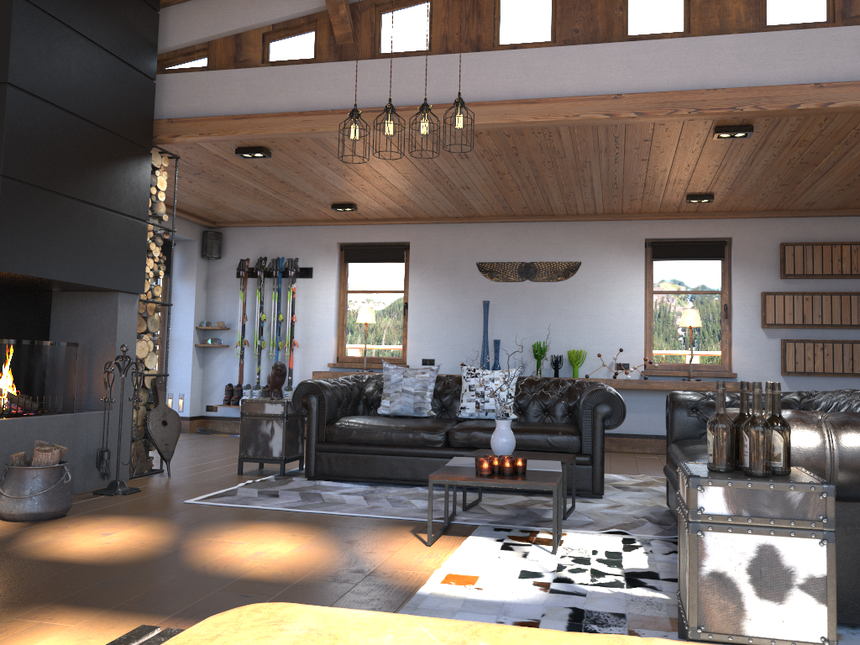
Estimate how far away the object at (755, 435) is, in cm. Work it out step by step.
Edge pixels: (756, 381), (756, 476)
Real size ~ 29.2 cm
Apparent size = 476 - 381 = 95 px
Focal length ~ 740 px
Depth = focal length * real size / apparent size = 740 * 29.2 / 95 = 227.5 cm
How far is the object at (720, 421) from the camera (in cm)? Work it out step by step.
Edge pixels: (720, 380), (720, 472)
Real size ~ 29.0 cm
Apparent size = 472 - 380 = 92 px
Depth = focal length * real size / apparent size = 740 * 29.0 / 92 = 233.3 cm
